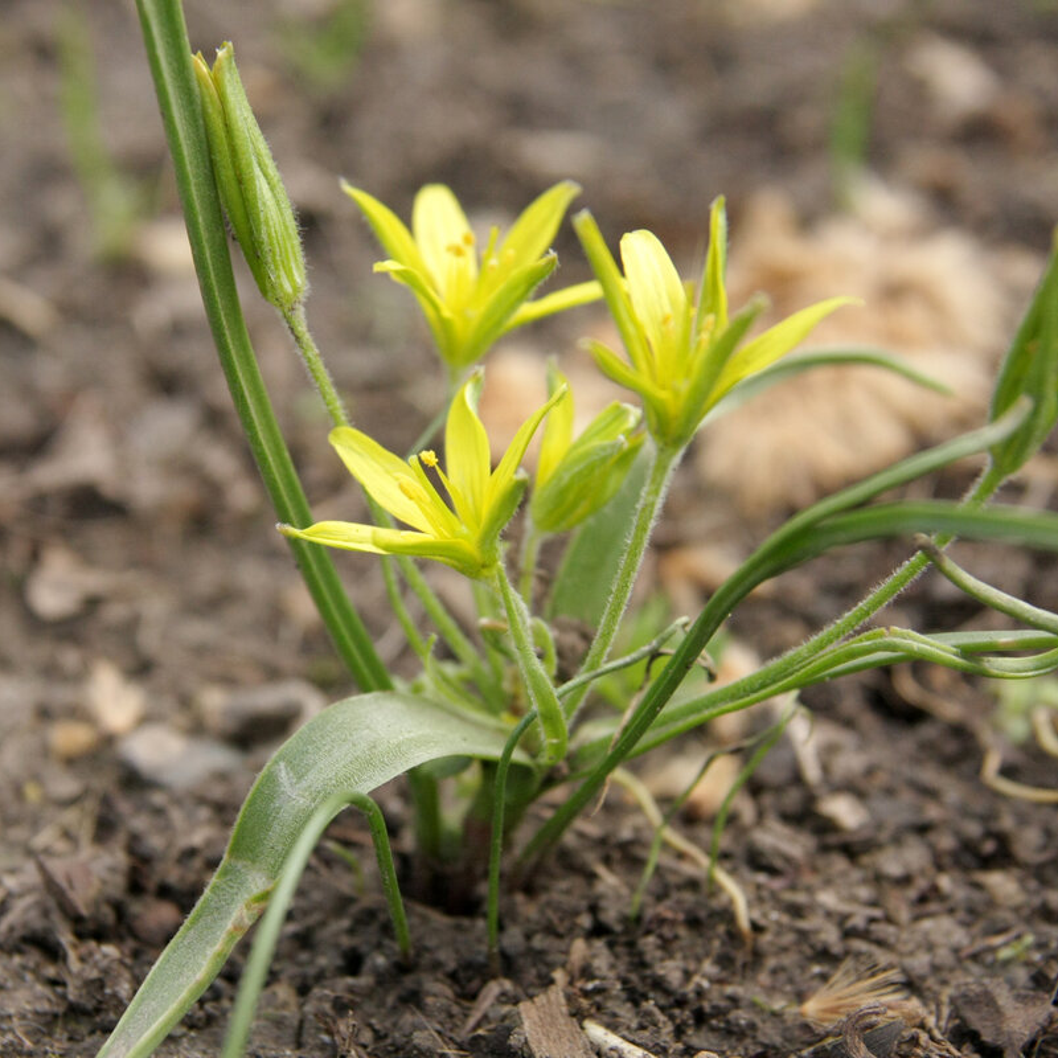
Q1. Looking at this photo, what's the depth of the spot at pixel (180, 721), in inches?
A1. 7 in.

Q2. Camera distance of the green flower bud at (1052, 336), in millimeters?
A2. 104 mm.

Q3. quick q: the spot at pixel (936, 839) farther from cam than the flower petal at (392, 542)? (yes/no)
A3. Yes.

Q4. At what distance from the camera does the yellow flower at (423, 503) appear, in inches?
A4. 5 in.

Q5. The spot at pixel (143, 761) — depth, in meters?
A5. 0.17 m.

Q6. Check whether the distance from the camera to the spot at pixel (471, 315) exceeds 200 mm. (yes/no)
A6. No.

